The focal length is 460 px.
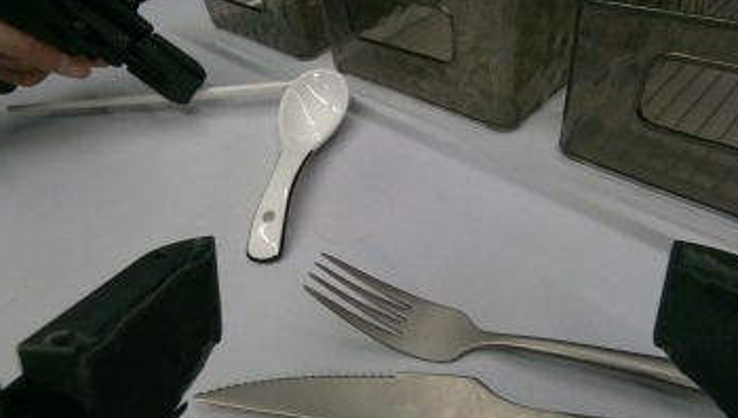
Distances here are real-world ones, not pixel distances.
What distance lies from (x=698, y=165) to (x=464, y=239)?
0.10 metres

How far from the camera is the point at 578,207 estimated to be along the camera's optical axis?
0.19m

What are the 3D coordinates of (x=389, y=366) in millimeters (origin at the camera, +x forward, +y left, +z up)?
(159, -7, -55)

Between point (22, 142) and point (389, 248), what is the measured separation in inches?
11.75

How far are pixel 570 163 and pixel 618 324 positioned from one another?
88 millimetres

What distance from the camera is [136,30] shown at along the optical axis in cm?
29.8

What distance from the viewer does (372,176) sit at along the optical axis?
23.6 centimetres

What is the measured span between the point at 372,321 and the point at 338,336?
0.045 feet

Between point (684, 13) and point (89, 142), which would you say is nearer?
point (684, 13)

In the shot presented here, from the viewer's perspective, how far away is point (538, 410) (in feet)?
0.45

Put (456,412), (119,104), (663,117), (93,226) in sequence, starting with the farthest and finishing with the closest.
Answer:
(119,104)
(93,226)
(663,117)
(456,412)

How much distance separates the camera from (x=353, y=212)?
0.22m

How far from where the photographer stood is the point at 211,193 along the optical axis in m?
0.25

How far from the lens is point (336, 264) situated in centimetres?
19.7

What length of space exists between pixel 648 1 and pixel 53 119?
40.8cm

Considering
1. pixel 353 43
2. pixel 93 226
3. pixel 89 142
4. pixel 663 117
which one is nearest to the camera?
pixel 663 117

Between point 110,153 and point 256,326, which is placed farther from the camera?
point 110,153

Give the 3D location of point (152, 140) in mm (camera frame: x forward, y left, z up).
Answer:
(305, 140, 45)

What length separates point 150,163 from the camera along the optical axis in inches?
11.25

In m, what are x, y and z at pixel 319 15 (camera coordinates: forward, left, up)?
(0.339, 0.036, 0.141)

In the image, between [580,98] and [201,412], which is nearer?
[201,412]

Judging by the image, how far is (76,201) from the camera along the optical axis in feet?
0.89

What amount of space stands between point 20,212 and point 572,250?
0.985 ft
